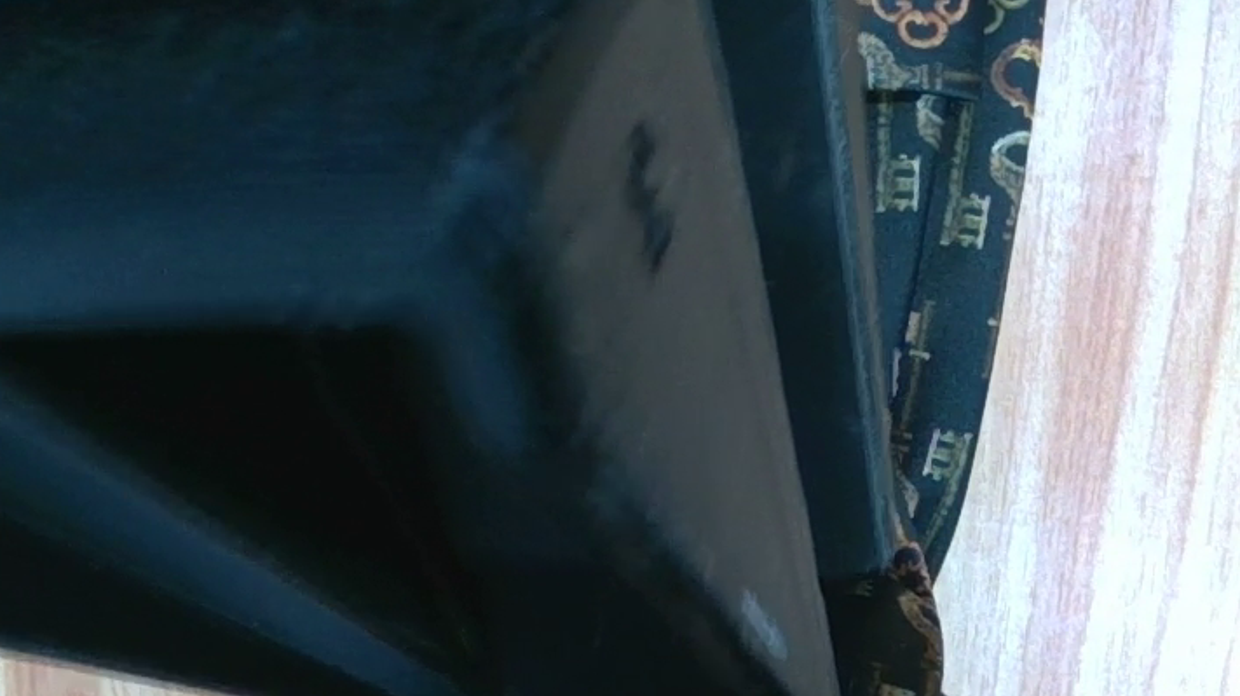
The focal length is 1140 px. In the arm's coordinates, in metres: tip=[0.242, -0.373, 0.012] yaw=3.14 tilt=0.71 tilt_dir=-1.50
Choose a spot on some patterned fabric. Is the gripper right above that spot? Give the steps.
Patterned fabric: at (944, 243)
Spot straight below the gripper: (712, 621)
Offset right in the image ~ 0.028 m
Offset up in the image ~ 0.050 m
Image right, in the arm's axes = (cos(yaw), sin(yaw)) = (cos(3.14), sin(3.14)) = (-1.000, 0.002)
Image up, in the arm's axes = (-sin(yaw), cos(yaw)) = (-0.002, -1.000)
Move = offset right * image right + offset up * image up = 0.028 * (-1.000, 0.002) + 0.050 * (-0.002, -1.000) = (-0.028, -0.050) m
Goal = tip + move = (0.242, -0.373) + (-0.028, -0.050) = (0.214, -0.423) m
Distance to move = sqrt((-0.028)**2 + (-0.050)**2) = 0.057 m
Lined up (within 0.02 m)? 0.057 >= 0.02, so no
